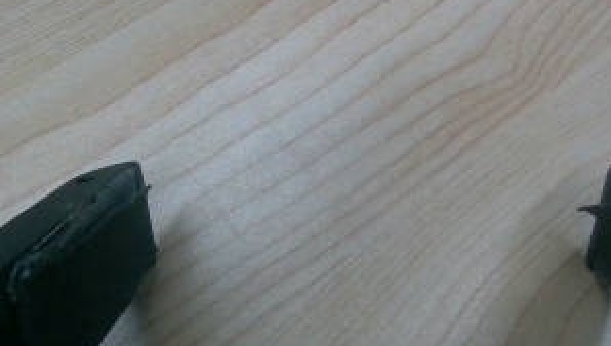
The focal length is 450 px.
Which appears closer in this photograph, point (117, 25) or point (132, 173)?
point (132, 173)

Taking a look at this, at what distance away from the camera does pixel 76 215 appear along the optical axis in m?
0.07

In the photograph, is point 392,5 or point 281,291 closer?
point 281,291

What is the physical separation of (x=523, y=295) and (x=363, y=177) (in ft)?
0.14

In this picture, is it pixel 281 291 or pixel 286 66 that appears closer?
pixel 281 291

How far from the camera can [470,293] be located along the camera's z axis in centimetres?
9.0

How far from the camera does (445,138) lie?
0.10 meters

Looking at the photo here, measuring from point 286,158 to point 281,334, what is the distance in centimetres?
4.0

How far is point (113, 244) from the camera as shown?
7.4cm

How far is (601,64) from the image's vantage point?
4.40 inches

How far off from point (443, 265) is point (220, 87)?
6.9 centimetres

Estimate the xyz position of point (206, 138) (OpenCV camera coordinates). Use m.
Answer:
(-0.024, -0.008, 0.109)

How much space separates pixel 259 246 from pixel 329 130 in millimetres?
33

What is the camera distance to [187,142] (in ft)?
0.36

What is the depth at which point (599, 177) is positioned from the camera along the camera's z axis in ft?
0.33

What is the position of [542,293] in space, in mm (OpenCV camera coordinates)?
(50, 25, 89)

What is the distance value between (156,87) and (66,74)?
2.4cm

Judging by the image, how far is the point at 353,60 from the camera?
116 mm

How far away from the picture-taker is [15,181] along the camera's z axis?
107mm

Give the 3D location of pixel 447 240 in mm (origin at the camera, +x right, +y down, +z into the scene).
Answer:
(31, 15, 95)

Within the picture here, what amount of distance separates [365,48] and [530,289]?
71 mm
